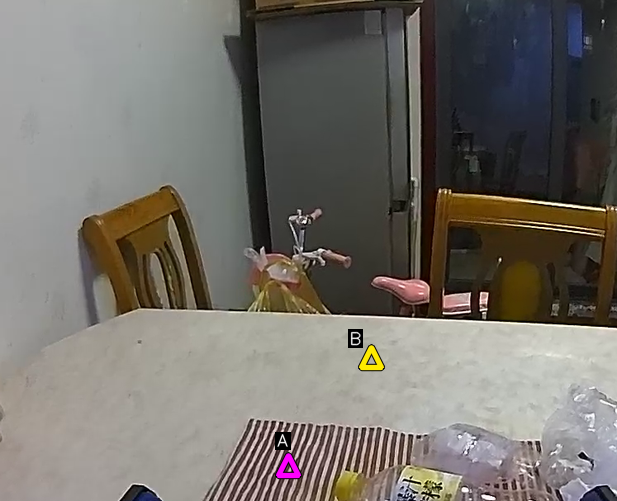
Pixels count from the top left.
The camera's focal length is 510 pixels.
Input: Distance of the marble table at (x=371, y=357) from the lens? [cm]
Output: The camera sees the marble table at (x=371, y=357) at a depth of 76 centimeters.
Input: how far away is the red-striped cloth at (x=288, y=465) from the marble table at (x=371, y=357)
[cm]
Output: The vector from the marble table at (x=371, y=357) to the red-striped cloth at (x=288, y=465) has a length of 27 centimeters.
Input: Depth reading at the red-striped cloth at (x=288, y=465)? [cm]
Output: Looking through the camera, the red-striped cloth at (x=288, y=465) is about 52 centimeters away.
